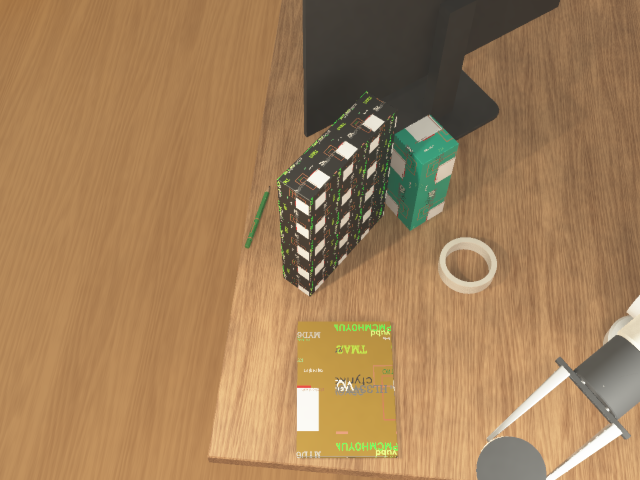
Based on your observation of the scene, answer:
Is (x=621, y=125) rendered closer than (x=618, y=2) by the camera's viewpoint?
Yes

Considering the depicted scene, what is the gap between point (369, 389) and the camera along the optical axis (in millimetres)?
1242

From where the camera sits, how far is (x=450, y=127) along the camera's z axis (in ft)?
4.947

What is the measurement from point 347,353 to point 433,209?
299 mm

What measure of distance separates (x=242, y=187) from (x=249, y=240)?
3.517 feet

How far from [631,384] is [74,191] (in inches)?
76.70

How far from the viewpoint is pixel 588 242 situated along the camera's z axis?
1.393 meters

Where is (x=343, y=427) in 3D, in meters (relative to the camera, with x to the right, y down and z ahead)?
(0.035, 0.278, 1.211)

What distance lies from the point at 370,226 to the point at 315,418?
1.146ft

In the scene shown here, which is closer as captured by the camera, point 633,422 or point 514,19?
point 633,422

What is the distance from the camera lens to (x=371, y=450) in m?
1.193

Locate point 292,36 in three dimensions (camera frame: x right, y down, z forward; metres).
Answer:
(-0.055, -0.408, 1.639)

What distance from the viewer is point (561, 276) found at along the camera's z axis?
4.456 feet

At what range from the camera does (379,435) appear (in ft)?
3.953

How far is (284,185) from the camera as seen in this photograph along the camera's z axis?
1111mm

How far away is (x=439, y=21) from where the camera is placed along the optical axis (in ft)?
4.325

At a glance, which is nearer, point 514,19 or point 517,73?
point 514,19
